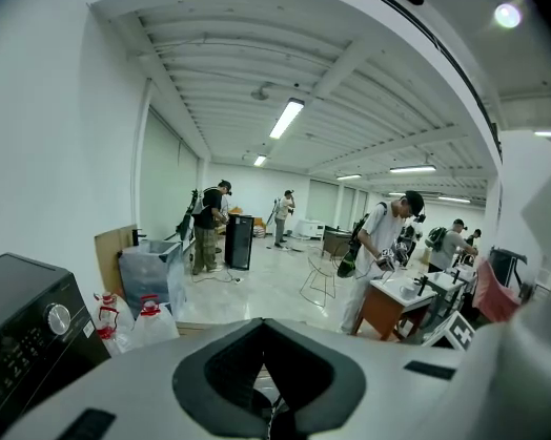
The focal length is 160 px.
What is the depth value of the spot at (268, 233)? No need to be exact.
Looking through the camera, the spot at (268, 233) is about 601 centimetres away.
How far is the spot at (154, 110) from the spot at (213, 97)? No need to be exact.
The Euclidean distance from the spot at (154, 110) to the spot at (213, 97) measures 90 centimetres.
What's the distance from my viewpoint to the spot at (213, 97)? No need to be exact.
In this image, the depth of the spot at (213, 97) is roughly 204 centimetres.
Of the spot at (243, 297) and the spot at (157, 262), which lies nearer to the camera?
Between the spot at (243, 297) and the spot at (157, 262), the one closer to the camera is the spot at (157, 262).
Quick sanity check: the spot at (154, 110) more than 70 centimetres out from the camera? True or false?
True
Checking: how far is the spot at (221, 103) from my camera right now? No need to be exact.
The distance from the camera to the spot at (221, 103) comes out to 223 centimetres.
